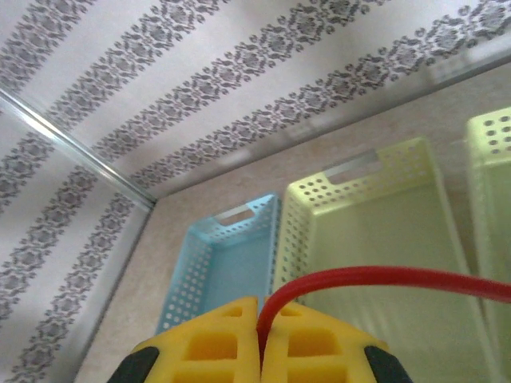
<question>From the tips of the fingers, how far forward along the approach axis is the outer yellow basket at (x=386, y=217) (cm)?</question>
<answer>Around 31.8 centimeters.</answer>
<question>Figure out whether the outer yellow basket at (x=386, y=217) lies left or right of the hand.</question>
<answer>Right.</answer>
